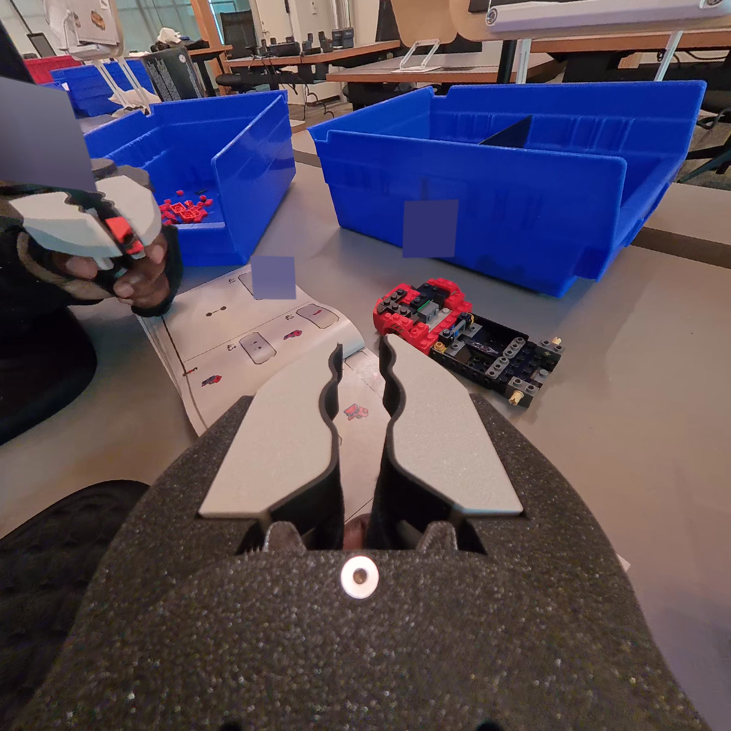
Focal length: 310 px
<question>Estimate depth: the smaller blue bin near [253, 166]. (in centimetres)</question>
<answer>Roughly 33.6cm.</answer>
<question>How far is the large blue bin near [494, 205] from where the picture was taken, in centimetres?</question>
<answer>23.2cm, roughly.</answer>
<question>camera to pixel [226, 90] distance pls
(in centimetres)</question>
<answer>Pixel [226, 90] sits about 388.8cm away.</answer>
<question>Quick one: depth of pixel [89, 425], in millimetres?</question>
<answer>Roughly 211mm.</answer>
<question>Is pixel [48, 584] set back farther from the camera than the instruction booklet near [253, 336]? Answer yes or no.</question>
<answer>No</answer>
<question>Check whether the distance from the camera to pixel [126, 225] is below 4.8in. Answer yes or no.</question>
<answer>No</answer>
